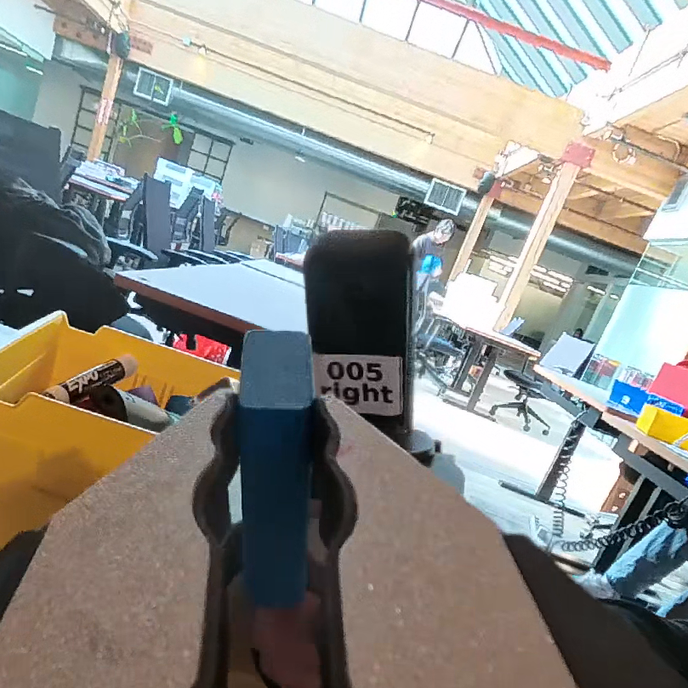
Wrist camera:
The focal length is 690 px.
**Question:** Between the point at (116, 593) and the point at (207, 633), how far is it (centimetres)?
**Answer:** 1.4 cm

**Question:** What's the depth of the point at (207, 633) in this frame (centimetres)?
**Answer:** 7.3 cm

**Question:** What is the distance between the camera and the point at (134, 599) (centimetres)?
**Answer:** 7.7 cm

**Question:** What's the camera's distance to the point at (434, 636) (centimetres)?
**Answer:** 7.6 cm

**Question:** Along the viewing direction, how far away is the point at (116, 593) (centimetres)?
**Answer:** 7.8 cm

